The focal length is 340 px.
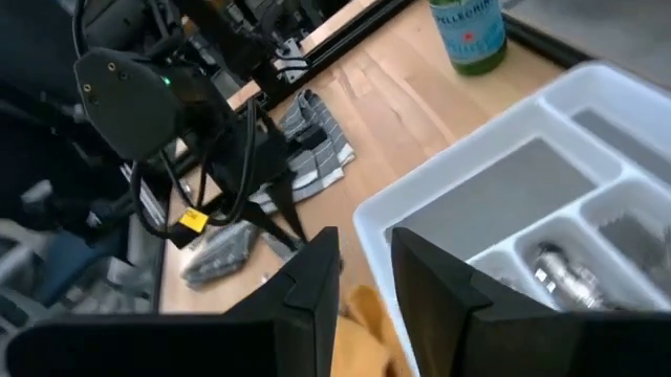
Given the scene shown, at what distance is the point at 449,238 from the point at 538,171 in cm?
11.8

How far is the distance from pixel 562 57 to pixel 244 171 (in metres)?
0.398

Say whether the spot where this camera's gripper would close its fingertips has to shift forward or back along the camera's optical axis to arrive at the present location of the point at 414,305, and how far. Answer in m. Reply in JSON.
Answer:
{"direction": "back", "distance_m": 0.024}

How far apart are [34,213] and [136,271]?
1.333 meters

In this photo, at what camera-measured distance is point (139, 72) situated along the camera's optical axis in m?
0.228

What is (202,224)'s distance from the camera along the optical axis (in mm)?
295

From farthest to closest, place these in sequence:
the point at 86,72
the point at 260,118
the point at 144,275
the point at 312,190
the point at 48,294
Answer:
the point at 144,275 → the point at 48,294 → the point at 312,190 → the point at 260,118 → the point at 86,72

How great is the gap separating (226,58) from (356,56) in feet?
0.840

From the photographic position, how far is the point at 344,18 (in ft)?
2.570

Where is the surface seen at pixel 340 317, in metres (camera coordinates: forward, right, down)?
(0.352, 0.006, 0.136)

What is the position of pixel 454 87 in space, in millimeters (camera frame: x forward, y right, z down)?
(499, 176, -146)

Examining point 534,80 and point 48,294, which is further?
point 48,294

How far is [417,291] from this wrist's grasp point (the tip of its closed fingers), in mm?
29

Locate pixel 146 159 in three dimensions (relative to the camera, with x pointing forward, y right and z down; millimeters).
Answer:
(244, -135, -20)

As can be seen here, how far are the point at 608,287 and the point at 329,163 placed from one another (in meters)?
0.378

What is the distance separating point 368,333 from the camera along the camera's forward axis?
0.322 m

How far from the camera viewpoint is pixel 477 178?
0.395 m

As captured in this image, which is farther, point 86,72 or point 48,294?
point 48,294

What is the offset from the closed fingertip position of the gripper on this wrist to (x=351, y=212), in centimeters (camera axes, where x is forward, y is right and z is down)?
(37.0, 1.4, 1.7)

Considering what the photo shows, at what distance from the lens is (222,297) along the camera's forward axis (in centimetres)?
52.6

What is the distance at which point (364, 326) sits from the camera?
0.337 m

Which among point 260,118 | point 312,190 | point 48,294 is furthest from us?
point 48,294

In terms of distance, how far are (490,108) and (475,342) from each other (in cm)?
44.5

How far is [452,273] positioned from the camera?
0.073 m

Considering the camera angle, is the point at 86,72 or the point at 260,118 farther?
the point at 260,118

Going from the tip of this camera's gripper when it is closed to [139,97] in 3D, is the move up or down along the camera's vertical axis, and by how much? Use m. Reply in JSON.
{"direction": "up", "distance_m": 0.079}

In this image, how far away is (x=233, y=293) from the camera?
20.39 inches
